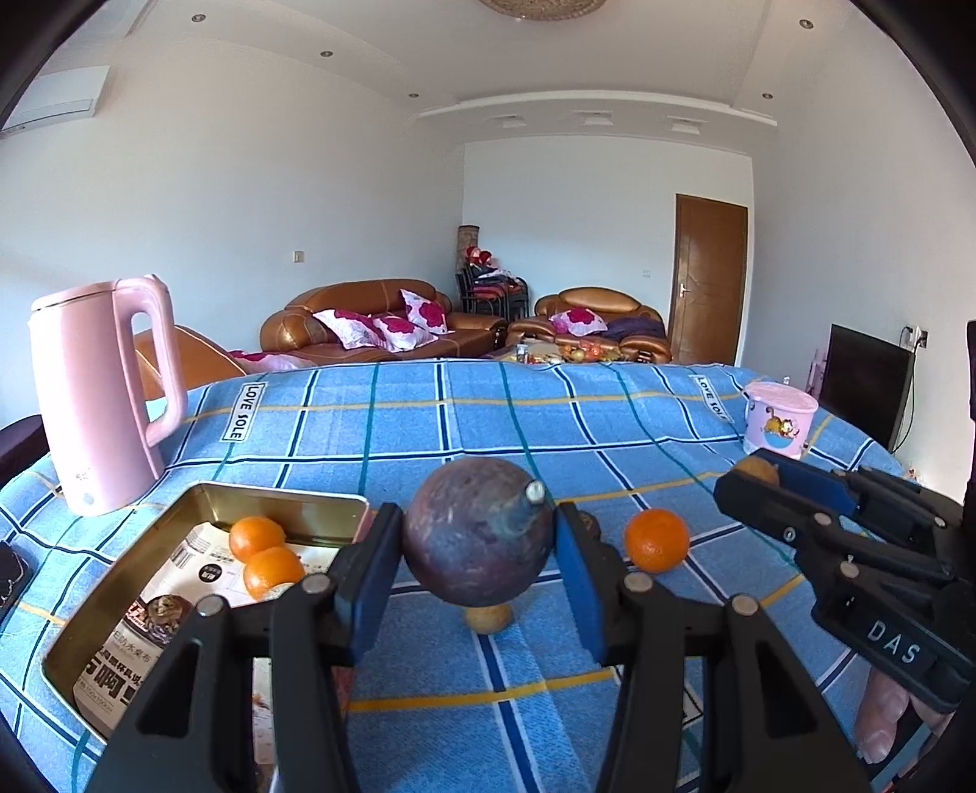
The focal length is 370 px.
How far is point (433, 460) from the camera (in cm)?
34.4
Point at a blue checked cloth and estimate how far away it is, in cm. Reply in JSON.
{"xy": [489, 420], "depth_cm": 39.6}
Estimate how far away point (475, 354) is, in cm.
304.5
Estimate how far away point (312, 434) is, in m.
0.360
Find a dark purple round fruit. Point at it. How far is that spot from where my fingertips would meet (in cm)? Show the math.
Where the fingertips would meet: pixel (476, 514), depth ≈ 13.1 cm
Dark purple round fruit: pixel (468, 529), depth ≈ 9.8 cm
Forward = object depth − fingertip depth = 9.8 − 13.1 = -3.3 cm
Right of the fingertips ≈ -0.2 cm
Down from the fingertips ≈ -0.4 cm
Straight-line distance = √(forward² + right² + down²) = √((-3.3)² + (-0.2)² + (-0.4)²) = 3.3 cm
